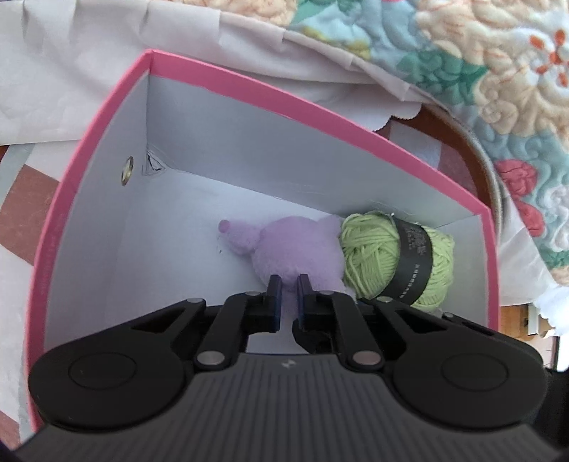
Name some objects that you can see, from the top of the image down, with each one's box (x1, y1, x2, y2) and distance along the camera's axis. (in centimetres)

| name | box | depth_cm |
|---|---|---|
| pink box | [25, 50, 498, 372] | 16.3 |
| green yarn ball | [340, 213, 454, 311] | 17.9 |
| purple plush toy | [219, 215, 352, 354] | 16.7 |

